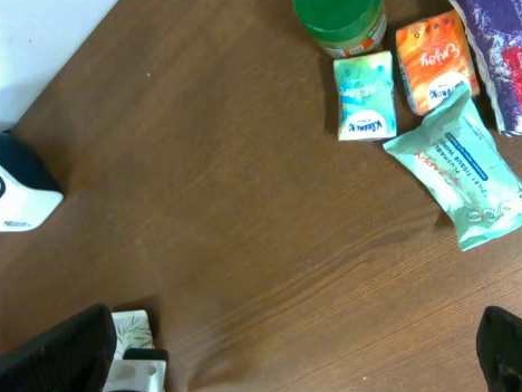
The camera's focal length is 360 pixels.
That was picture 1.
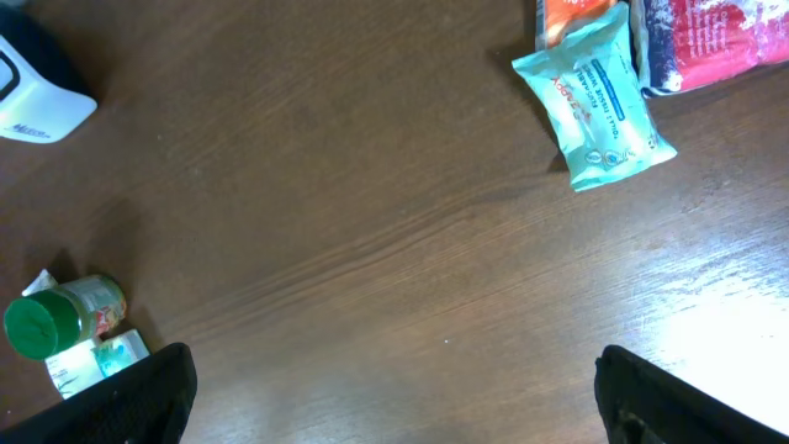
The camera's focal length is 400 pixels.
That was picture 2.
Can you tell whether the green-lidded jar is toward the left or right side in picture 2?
left
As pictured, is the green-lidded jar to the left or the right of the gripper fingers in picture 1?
right
